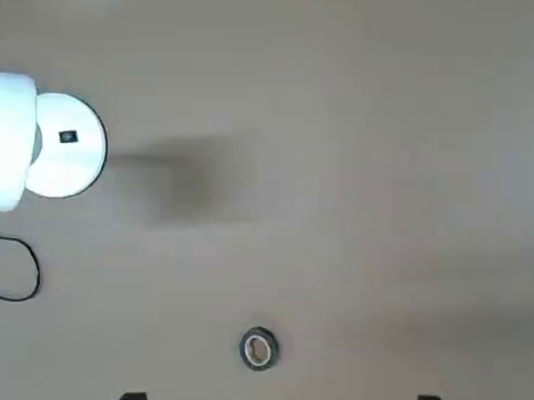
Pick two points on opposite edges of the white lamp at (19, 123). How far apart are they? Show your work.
Actual span ≈ 9.8 cm
Endpoints: (19, 74), (19, 200)
Span in pixels = 200 - 74 = 126 px
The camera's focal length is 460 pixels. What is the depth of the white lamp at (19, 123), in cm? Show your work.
Distance from the camera = focal length × actual span / span in pixels = 460 × 9.8 / 126 = 35.8 cm
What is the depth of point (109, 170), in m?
0.615
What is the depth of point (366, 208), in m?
0.593
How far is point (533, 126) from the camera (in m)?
0.570
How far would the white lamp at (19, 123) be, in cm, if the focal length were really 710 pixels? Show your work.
Distance from the camera = focal length × actual span / span in pixels = 710 × 9.8 / 126 = 55.2 cm
